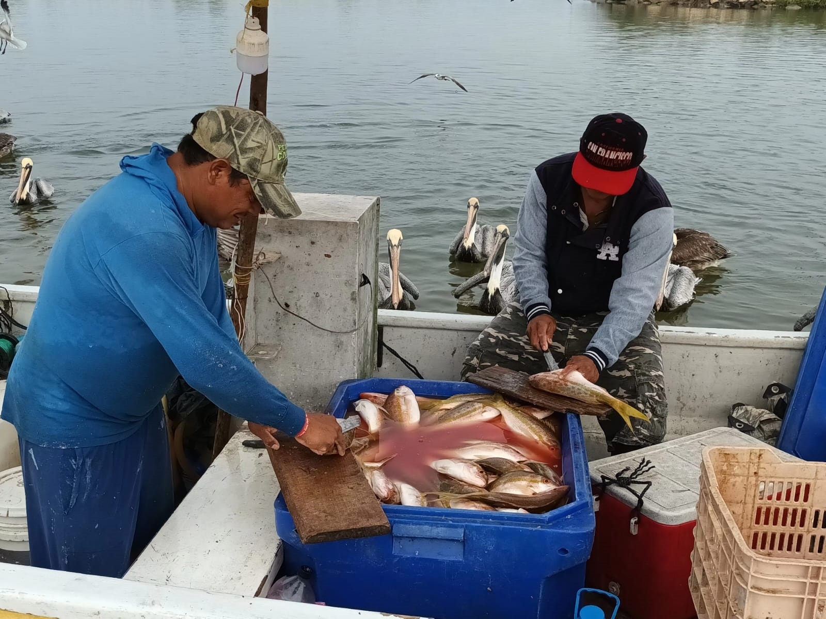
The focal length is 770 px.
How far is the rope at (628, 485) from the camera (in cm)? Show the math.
Edges: (651, 462), (632, 515)
Actual size ≈ 23.6 cm
Apparent size = √((651 - 632)² + (515 - 462)²) = 56 px
Depth = focal length × actual size / apparent size = 770 × 23.6 / 56 = 324.5 cm
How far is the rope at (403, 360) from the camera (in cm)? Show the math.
Edges: (380, 340), (423, 378)
Actual size ≈ 35.0 cm
Apparent size = √((423 - 380)² + (378 - 340)²) = 57 px
Depth = focal length × actual size / apparent size = 770 × 35.0 / 57 = 472.8 cm
